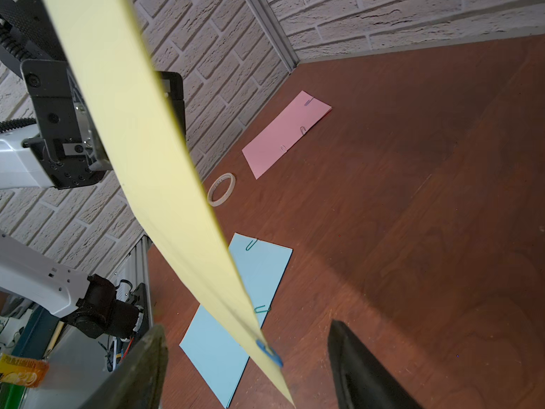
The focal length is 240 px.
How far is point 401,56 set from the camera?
1.503 ft

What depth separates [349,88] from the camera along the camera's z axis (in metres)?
0.501

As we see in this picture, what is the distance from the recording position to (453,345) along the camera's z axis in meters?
0.219

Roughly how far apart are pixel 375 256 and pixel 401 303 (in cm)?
5.4

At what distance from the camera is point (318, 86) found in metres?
0.577

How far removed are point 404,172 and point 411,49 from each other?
27.4 cm

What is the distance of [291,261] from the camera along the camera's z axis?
1.174ft

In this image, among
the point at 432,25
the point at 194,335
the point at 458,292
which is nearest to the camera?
the point at 458,292

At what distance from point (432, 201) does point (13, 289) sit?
1.979ft

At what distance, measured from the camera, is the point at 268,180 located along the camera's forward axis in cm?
49.9

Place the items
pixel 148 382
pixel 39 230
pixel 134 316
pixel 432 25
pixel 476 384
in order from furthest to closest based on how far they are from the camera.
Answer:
pixel 39 230 → pixel 134 316 → pixel 432 25 → pixel 476 384 → pixel 148 382

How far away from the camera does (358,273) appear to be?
0.294m

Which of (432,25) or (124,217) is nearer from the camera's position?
(432,25)

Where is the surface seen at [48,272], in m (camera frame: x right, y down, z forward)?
(-0.378, 0.108, 0.364)

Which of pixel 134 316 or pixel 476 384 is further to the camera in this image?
pixel 134 316

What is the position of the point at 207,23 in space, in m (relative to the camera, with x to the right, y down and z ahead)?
(-0.180, -0.458, 0.623)

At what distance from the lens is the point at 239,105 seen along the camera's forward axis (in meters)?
0.749

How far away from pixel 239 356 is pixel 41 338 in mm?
848

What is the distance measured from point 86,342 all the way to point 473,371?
0.791 meters

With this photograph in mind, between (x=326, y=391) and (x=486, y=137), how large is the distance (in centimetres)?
31.4

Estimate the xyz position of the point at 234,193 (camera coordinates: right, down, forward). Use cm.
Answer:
(-9.3, -2.5, 55.2)

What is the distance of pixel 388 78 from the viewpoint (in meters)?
0.449

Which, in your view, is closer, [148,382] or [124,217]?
[148,382]
